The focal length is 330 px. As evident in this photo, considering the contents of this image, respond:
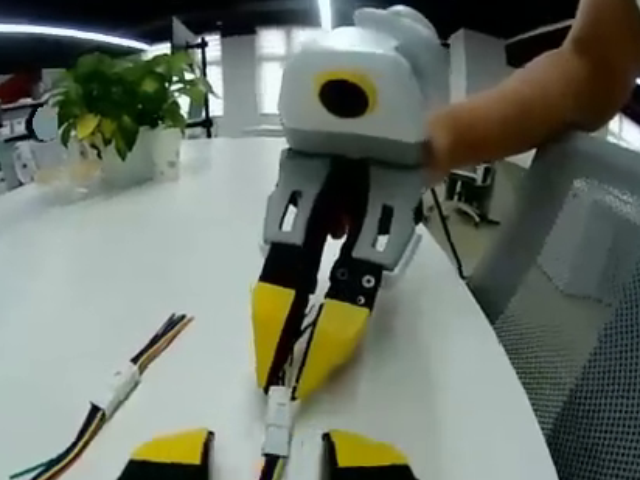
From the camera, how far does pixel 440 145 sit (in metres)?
0.217

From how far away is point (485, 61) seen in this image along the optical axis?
13.601ft

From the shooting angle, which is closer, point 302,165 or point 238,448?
point 238,448

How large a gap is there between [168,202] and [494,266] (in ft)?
1.493

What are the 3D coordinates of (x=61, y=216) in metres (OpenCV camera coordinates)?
(-0.429, -0.055, 0.426)

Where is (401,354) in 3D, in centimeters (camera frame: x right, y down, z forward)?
(5.2, 6.9, 18.9)

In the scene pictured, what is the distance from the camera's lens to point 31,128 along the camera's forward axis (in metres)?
1.303

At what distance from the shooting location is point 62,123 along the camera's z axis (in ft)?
1.737

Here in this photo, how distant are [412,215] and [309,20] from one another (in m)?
6.014

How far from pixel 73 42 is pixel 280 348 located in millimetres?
6557

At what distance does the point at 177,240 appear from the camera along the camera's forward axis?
0.334 meters

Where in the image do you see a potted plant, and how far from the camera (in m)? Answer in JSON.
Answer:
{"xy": [129, 104], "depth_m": 0.535}

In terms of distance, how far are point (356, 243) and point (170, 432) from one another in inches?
4.99

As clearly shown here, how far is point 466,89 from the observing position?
435.6cm

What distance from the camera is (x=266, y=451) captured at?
10.5 centimetres

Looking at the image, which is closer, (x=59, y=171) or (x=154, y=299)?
(x=154, y=299)

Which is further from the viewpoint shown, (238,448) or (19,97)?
(19,97)

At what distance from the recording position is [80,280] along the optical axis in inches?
9.40

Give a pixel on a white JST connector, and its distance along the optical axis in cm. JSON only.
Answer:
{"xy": [277, 423], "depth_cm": 11.7}
